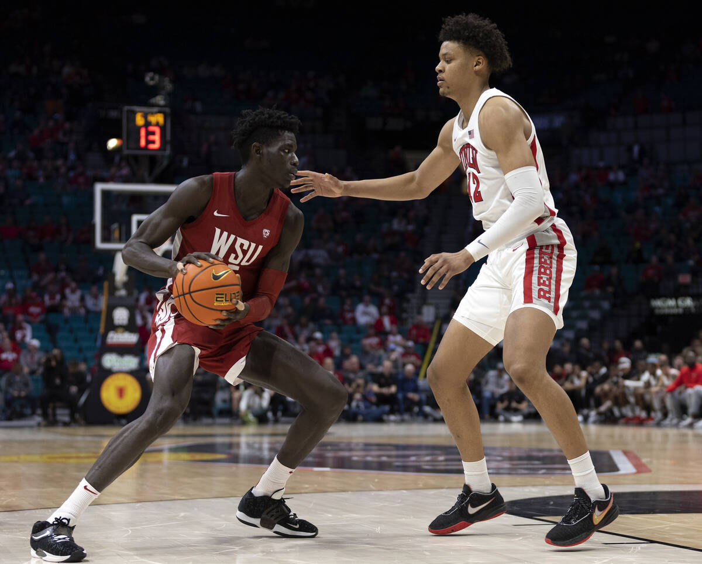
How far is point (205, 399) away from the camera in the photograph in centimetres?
1502

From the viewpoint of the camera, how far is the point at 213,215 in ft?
14.1

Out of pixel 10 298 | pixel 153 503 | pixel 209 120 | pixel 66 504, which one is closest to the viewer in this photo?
pixel 66 504

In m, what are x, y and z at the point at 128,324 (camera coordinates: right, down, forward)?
(-3.17, 0.61, 13.05)

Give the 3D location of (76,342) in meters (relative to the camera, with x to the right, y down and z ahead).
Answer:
(-5.00, 1.11, 16.67)

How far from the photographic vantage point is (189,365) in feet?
13.3

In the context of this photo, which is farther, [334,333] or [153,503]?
[334,333]

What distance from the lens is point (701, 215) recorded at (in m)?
20.5

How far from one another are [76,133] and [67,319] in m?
6.45

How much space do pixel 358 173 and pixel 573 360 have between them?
28.4 ft

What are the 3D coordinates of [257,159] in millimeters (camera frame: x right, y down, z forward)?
(-442, -582, 4336)

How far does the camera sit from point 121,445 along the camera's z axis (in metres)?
3.75

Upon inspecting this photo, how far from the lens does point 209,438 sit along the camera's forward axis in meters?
11.1

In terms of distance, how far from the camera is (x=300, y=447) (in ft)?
14.5

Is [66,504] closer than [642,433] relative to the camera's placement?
Yes

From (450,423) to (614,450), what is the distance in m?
5.42

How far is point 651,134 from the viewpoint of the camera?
23.2 metres

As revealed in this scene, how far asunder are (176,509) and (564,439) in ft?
6.98

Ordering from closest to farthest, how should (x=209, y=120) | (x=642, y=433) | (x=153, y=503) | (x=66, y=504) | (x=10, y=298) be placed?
(x=66, y=504) → (x=153, y=503) → (x=642, y=433) → (x=10, y=298) → (x=209, y=120)

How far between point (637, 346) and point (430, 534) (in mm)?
13863

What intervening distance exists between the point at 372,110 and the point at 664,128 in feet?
26.2

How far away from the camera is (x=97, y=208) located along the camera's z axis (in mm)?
11977

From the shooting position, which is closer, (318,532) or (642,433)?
(318,532)
